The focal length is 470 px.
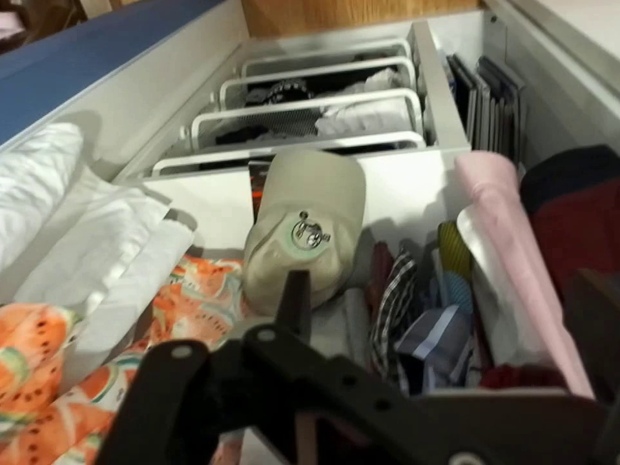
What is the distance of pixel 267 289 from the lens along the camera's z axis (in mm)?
587

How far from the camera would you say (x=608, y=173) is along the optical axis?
44.7 cm

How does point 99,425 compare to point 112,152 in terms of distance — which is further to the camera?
point 112,152

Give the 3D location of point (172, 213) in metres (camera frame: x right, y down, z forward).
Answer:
(-0.197, -0.027, 0.701)

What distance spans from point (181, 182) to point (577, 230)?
496 millimetres

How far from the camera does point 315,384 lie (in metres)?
0.091

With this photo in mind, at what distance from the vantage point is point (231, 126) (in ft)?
3.028

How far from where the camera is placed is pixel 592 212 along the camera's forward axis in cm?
41.9

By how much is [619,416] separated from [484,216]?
0.403 m

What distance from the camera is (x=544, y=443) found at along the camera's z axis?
0.081 m

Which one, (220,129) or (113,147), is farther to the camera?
(220,129)

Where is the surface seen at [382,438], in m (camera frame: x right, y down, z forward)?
(0.012, 0.033, 0.076)

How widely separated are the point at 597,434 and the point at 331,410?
47 millimetres

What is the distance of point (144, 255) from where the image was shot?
23.48 inches

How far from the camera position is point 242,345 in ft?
0.379

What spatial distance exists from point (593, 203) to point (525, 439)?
1.369ft

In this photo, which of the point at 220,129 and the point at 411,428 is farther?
the point at 220,129
